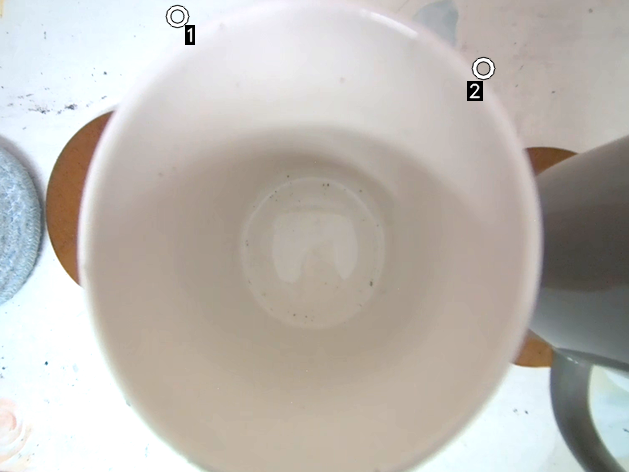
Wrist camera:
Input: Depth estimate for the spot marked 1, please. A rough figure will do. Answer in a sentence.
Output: It's 0.18 m away.
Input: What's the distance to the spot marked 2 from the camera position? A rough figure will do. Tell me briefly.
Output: Roughly 0.18 m from the viewpoint.
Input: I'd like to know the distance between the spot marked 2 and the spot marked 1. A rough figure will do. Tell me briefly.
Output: Around 0.19 m, point to point.
